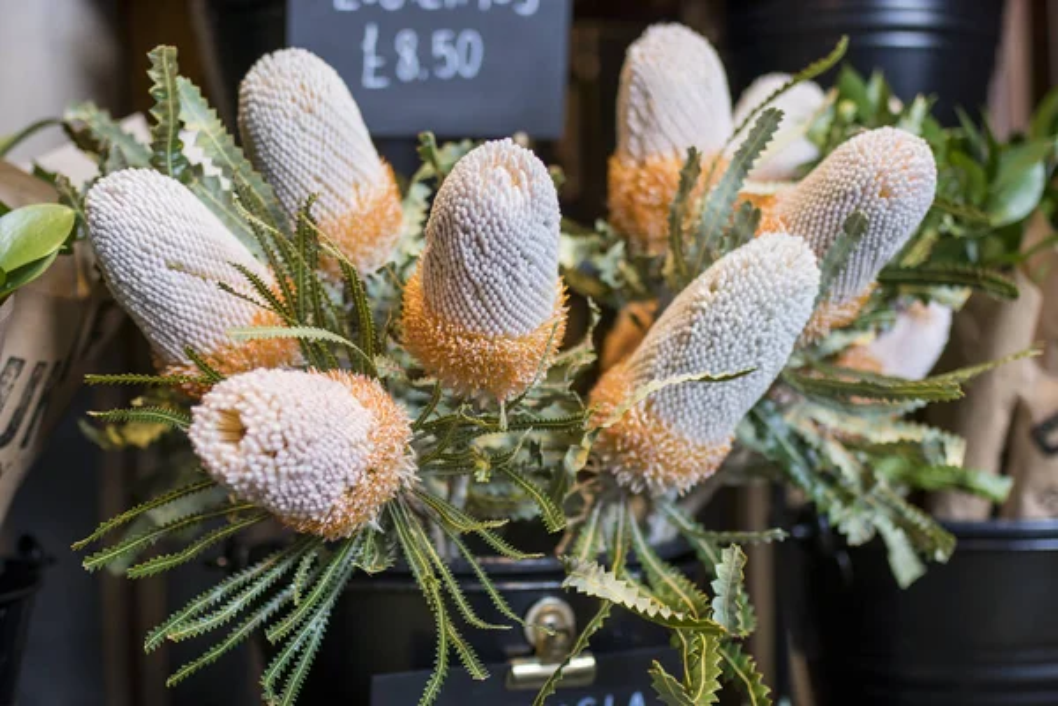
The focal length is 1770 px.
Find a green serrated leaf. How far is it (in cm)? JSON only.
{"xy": [628, 597], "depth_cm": 77.2}
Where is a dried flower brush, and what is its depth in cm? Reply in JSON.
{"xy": [489, 276], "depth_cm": 74.4}
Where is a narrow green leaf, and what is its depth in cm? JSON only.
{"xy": [157, 535], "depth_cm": 78.3}
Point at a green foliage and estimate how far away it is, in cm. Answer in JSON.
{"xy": [166, 113], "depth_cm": 84.6}
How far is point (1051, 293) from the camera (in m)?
1.084
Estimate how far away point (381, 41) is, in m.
0.995
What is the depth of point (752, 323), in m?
0.767
